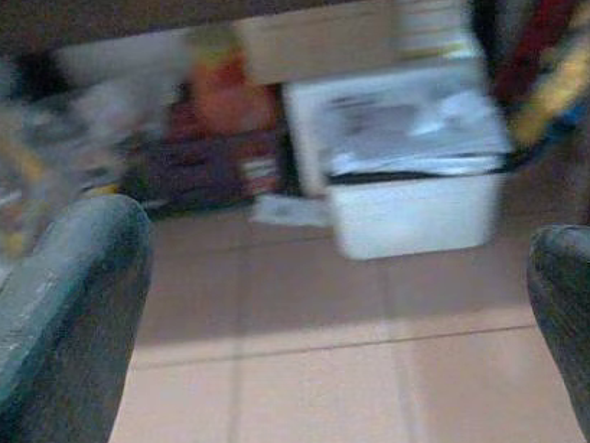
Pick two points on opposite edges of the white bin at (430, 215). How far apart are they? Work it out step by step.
Actual span ≈ 29.8 cm
Endpoints: (334, 223), (497, 211)
Span in pixels = √((497 − 334)² + (223 − 211)²) = 163 px
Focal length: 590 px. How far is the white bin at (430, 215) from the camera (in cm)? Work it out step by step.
Distance from the camera = focal length × actual span / span in pixels = 590 × 29.8 / 163 = 107.9 cm
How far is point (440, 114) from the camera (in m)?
1.019
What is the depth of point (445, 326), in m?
1.014
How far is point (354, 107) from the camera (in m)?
1.099
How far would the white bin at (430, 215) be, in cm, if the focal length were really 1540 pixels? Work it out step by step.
Distance from the camera = focal length × actual span / span in pixels = 1540 × 29.8 / 163 = 281.5 cm
